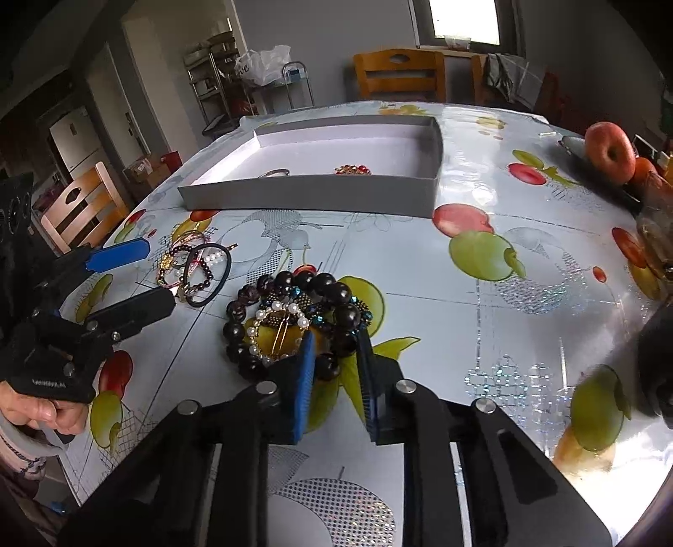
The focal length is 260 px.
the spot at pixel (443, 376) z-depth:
11.6 centimetres.
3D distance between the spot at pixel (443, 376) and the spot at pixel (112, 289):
34.0 centimetres.
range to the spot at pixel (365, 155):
29.1 centimetres.
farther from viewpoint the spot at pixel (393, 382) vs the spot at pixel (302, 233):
The spot at pixel (302, 233).
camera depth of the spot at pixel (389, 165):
26.5 centimetres.
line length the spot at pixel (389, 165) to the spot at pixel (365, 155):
4.1 centimetres.
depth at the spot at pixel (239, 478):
3.9 centimetres.
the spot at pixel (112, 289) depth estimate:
22.5 centimetres.
